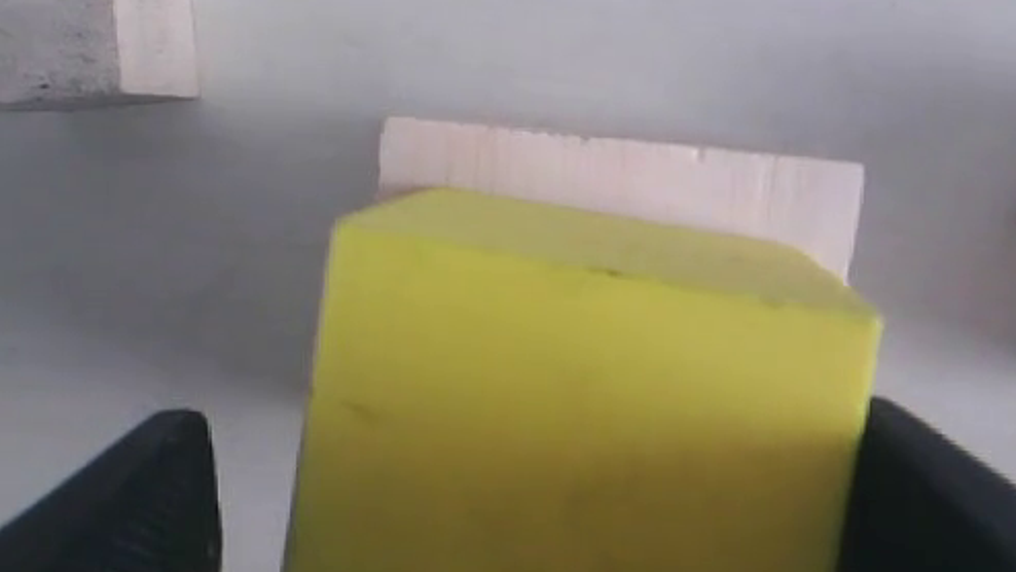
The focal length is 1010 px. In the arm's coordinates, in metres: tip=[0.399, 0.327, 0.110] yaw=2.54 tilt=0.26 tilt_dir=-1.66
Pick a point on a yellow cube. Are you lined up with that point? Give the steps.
Yellow cube: at (585, 422)
Going straight down, the gripper lands at: (523, 483)
Offset right in the image ≈ 0.007 m
Offset up in the image ≈ 0.011 m
Image right, in the arm's axes = (cos(yaw), sin(yaw)) = (cos(2.54), sin(2.54)) = (-0.824, 0.566)
Image up, in the arm's axes = (-sin(yaw), cos(yaw)) = (-0.566, -0.824)
Move = offset right * image right + offset up * image up = 0.007 * (-0.824, 0.566) + 0.011 * (-0.566, -0.824) = (-0.012, -0.005) m
Target = tip + move = (0.399, 0.327) + (-0.012, -0.005) = (0.387, 0.322) m
Distance to move = sqrt((-0.012)^2 + (-0.005)^2) = 0.013 m
Lined up (within 0.02 m)? 0.013 < 0.02, so yes
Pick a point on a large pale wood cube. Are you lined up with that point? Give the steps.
Large pale wood cube: at (68, 9)
Going straight down, the gripper lands at: (523, 483)
Offset right in the image ≈ -0.108 m
Offset up in the image ≈ 0.059 m
Image right, in the arm's axes = (cos(yaw), sin(yaw)) = (cos(2.54), sin(2.54)) = (-0.824, 0.566)
Image up, in the arm's axes = (-sin(yaw), cos(yaw)) = (-0.566, -0.824)
Move = offset right * image right + offset up * image up = -0.108 * (-0.824, 0.566) + 0.059 * (-0.566, -0.824) = (0.056, -0.110) m
Target = tip + move = (0.399, 0.327) + (0.056, -0.110) = (0.455, 0.217) m
Distance to move = sqrt(0.056^2 + (-0.110)^2) = 0.123 m
Lined up (within 0.02 m)? 0.123 >= 0.02, so no
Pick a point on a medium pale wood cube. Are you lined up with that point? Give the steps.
Medium pale wood cube: at (799, 204)
Going straight down, the gripper lands at: (523, 483)
Offset right in the image ≈ 0.038 m
Offset up in the image ≈ 0.027 m
Image right, in the arm's axes = (cos(yaw), sin(yaw)) = (cos(2.54), sin(2.54)) = (-0.824, 0.566)
Image up, in the arm's axes = (-sin(yaw), cos(yaw)) = (-0.566, -0.824)
Move = offset right * image right + offset up * image up = 0.038 * (-0.824, 0.566) + 0.027 * (-0.566, -0.824) = (-0.047, -0.001) m
Target = tip + move = (0.399, 0.327) + (-0.047, -0.001) = (0.352, 0.326) m
Distance to move = sqrt((-0.047)^2 + (-0.001)^2) = 0.047 m
Lined up (within 0.02 m)? 0.047 >= 0.02, so no
